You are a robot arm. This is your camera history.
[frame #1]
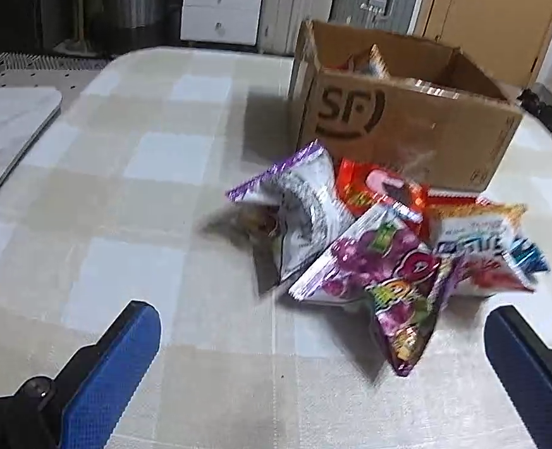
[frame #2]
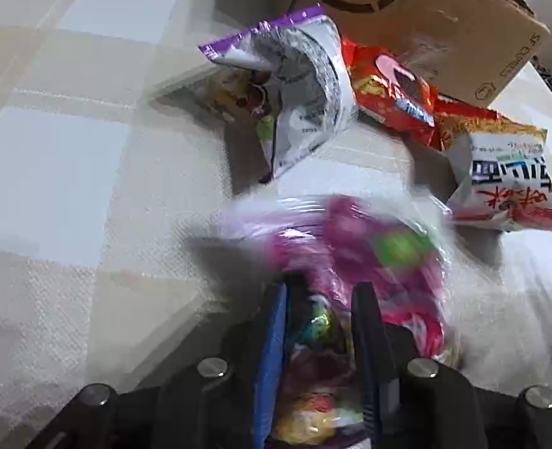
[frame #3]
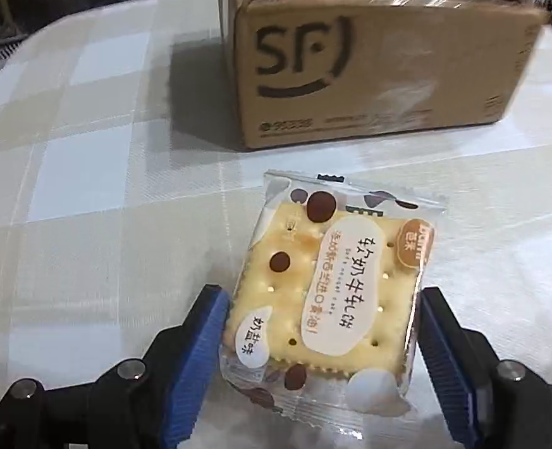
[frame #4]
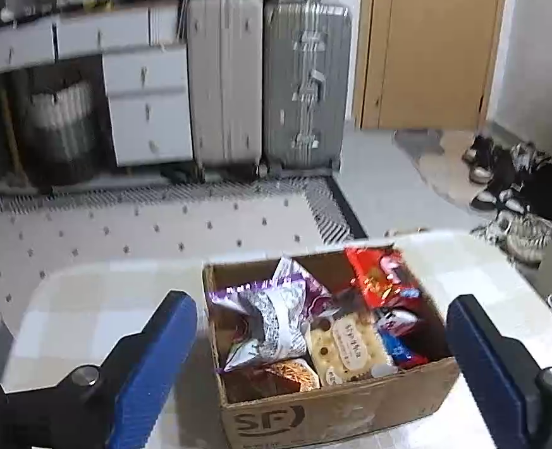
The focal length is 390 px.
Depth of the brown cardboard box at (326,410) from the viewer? 0.321 m
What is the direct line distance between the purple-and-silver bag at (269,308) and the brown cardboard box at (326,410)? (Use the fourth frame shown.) 0.108 m
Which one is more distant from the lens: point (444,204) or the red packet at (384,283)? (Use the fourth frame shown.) point (444,204)
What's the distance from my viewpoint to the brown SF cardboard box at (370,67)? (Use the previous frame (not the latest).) 0.231 m
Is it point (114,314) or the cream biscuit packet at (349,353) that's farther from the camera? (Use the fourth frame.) point (114,314)
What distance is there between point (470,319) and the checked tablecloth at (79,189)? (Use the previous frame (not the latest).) 0.302 m
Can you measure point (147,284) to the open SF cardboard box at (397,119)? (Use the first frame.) 0.274 m
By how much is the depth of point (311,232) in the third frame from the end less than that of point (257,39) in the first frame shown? 1.788 m
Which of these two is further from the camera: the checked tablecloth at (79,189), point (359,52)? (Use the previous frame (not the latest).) the checked tablecloth at (79,189)
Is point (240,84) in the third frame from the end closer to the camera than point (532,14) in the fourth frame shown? yes
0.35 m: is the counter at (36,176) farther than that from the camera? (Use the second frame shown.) no
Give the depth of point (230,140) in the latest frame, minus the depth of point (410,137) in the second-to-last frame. 1.806 m
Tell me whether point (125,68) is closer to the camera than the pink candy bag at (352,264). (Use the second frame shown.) no
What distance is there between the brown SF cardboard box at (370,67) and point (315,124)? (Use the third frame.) 0.061 m
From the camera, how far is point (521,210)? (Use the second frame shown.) 0.198 m
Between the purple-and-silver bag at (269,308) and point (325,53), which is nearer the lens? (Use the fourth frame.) the purple-and-silver bag at (269,308)
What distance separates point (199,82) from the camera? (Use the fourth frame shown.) 1.883 m
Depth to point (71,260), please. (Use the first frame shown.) 0.301 m
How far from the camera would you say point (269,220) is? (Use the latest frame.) 1.855 m
